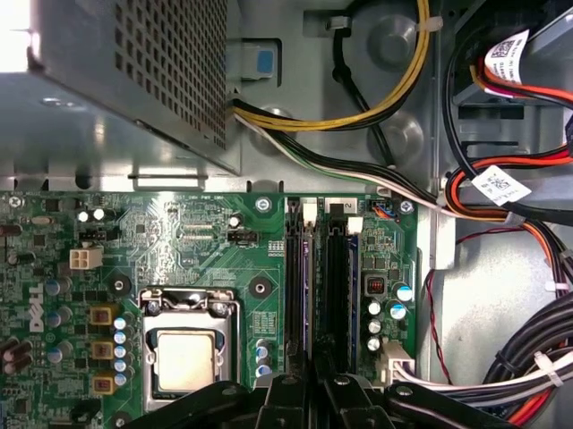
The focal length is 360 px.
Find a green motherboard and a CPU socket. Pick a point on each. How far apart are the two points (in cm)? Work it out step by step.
Green motherboard: pixel (141, 298), depth ≈ 18.4 cm
CPU socket: pixel (190, 325), depth ≈ 18.1 cm
Gap in the image plane ≈ 2.9 cm
Depth gap = 18.4 − 18.1 = 0.3 cm
Distance = √(gap in the image plane² + depth gap²) = √(2.9² + 0.3²) = 2.9 cm
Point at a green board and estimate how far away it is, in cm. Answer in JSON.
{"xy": [172, 243], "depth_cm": 18.6}
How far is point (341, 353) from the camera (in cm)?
16.3
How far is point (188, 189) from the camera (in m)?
0.188
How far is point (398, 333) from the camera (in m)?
0.177
